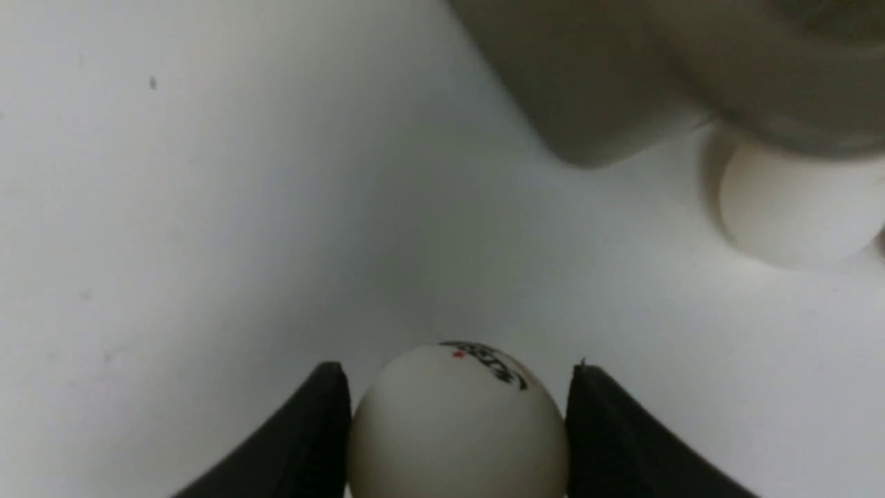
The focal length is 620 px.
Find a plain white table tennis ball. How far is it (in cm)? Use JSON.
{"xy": [459, 427], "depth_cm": 9.8}
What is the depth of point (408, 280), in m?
0.16
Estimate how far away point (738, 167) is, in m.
0.17
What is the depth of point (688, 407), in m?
0.17
